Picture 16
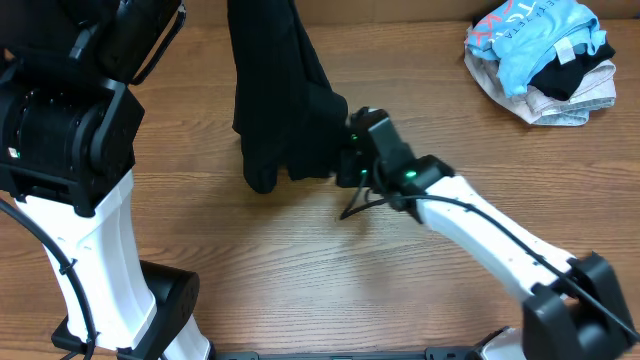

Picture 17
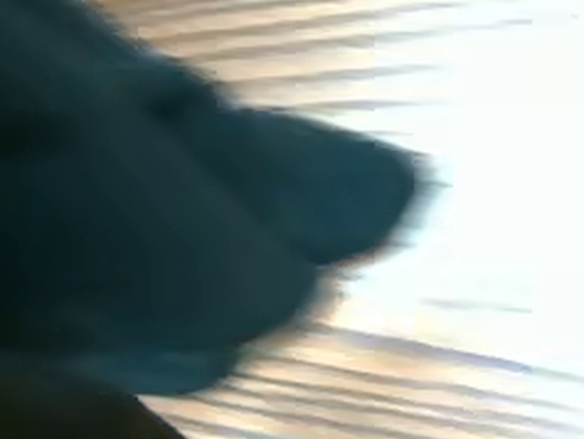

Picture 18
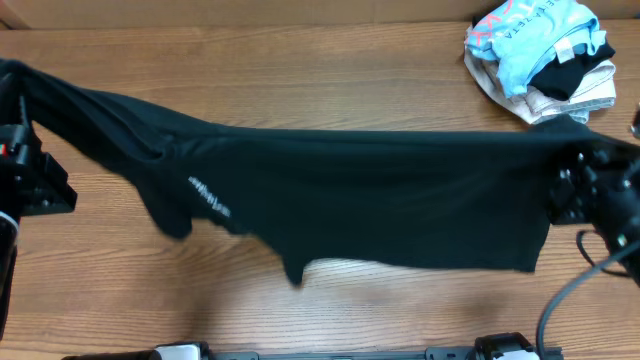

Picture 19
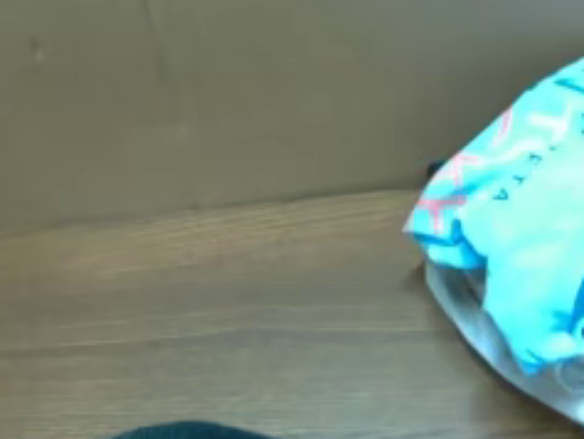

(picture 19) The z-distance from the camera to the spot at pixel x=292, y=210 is 79.3 centimeters.
